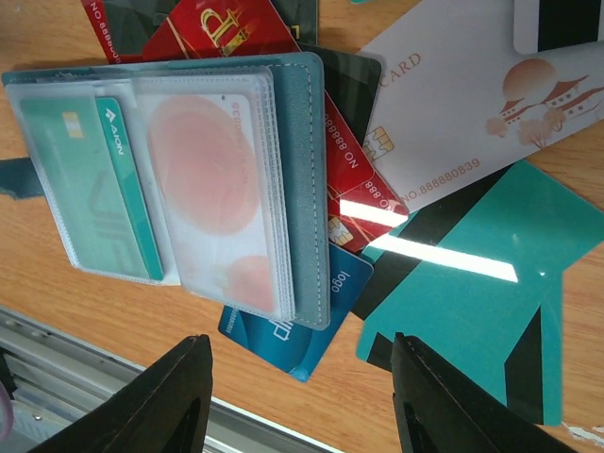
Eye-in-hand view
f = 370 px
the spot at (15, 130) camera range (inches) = 7.5
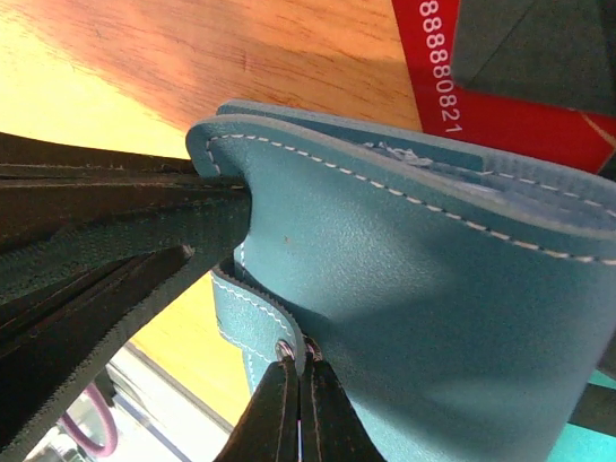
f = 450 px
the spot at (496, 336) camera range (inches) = 2.5
